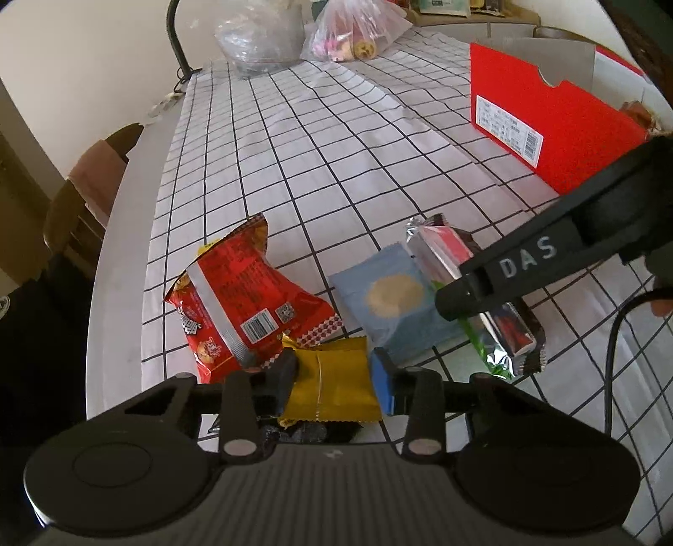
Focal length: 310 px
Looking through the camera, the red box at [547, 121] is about 200 millimeters away.
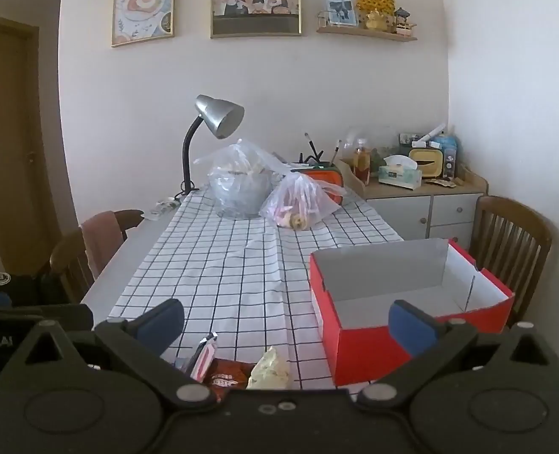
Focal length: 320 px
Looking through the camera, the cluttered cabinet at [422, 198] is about 1118 millimeters away.
